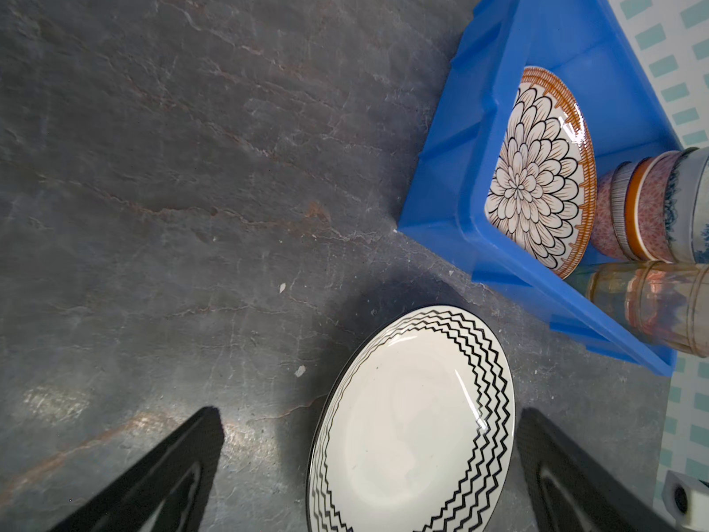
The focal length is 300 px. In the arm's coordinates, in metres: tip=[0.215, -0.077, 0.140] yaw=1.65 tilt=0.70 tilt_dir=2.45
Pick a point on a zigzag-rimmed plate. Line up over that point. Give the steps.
Zigzag-rimmed plate: pixel (415, 429)
Going straight down, the gripper lands at: (267, 337)
Error right in the image ~ 0.122 m
Error up in the image ~ -0.087 m
Image right, in the arm's axes = (cos(yaw), sin(yaw)) = (cos(1.65), sin(1.65)) = (-0.079, 0.997)
Image up, in the arm's axes = (-sin(yaw), cos(yaw)) = (-0.997, -0.079)
Move = error right * image right + error up * image up = 0.122 * (-0.079, 0.997) + (-0.087) * (-0.997, -0.079) = (0.077, 0.129) m
New position = tip + move = (0.215, -0.077) + (0.077, 0.129) = (0.292, 0.052) m
Length of the move = sqrt(0.077**2 + 0.129**2) = 0.150 m
Lined up before the move (within 0.02 m)? 0.150 >= 0.02, so no
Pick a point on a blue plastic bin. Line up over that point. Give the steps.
Blue plastic bin: pixel (563, 36)
Going straight down, the gripper lands at: (267, 337)
Error right in the image ~ 0.256 m
Error up in the image ~ 0.247 m
Image right, in the arm's axes = (cos(yaw), sin(yaw)) = (cos(1.65), sin(1.65)) = (-0.079, 0.997)
Image up, in the arm's axes = (-sin(yaw), cos(yaw)) = (-0.997, -0.079)
Move = error right * image right + error up * image up = 0.256 * (-0.079, 0.997) + 0.247 * (-0.997, -0.079) = (-0.266, 0.236) m
New position = tip + move = (0.215, -0.077) + (-0.266, 0.236) = (-0.051, 0.159) m
Length of the move = sqrt((-0.266)**2 + 0.236**2) = 0.356 m
Lined up before the move (within 0.02 m)? 0.356 >= 0.02, so no
